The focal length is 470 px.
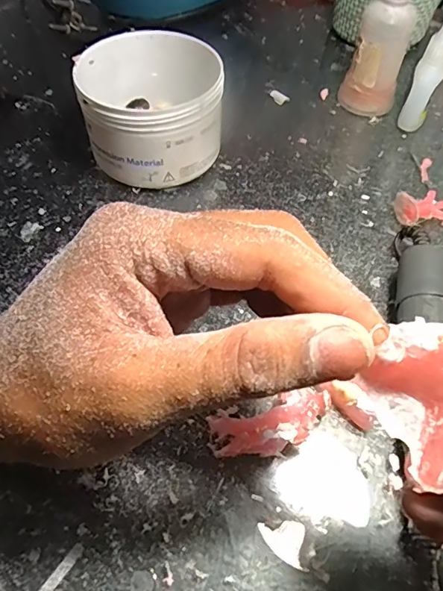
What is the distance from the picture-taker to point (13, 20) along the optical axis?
0.443 metres

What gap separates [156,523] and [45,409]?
0.095 m

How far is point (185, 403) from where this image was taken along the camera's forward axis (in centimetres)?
12.2

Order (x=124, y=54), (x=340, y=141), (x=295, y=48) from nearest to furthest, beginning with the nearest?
1. (x=124, y=54)
2. (x=340, y=141)
3. (x=295, y=48)

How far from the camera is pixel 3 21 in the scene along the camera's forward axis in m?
0.442

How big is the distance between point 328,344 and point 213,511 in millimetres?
120

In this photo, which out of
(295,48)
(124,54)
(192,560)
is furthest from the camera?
(295,48)

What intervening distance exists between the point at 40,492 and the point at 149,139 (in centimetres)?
19.8

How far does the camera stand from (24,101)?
36.0 cm

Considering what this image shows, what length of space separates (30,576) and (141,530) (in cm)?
4.5

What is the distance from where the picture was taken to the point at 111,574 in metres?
0.186

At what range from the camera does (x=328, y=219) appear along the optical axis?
30.4cm

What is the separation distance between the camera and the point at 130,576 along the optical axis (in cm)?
18.6

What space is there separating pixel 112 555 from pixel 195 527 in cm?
3.5

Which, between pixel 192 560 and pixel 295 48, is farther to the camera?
pixel 295 48

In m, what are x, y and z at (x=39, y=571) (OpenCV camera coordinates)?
(-0.073, 0.110, 0.187)

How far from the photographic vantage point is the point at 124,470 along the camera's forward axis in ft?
0.685

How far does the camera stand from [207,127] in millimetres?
293

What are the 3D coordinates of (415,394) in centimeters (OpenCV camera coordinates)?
(5.3, 2.7, 12.8)

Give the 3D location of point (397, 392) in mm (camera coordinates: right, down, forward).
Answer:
(49, 27, 130)

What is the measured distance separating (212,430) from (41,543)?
0.084 meters

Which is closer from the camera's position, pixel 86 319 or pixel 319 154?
pixel 86 319

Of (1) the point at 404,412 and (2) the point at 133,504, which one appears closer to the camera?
(1) the point at 404,412
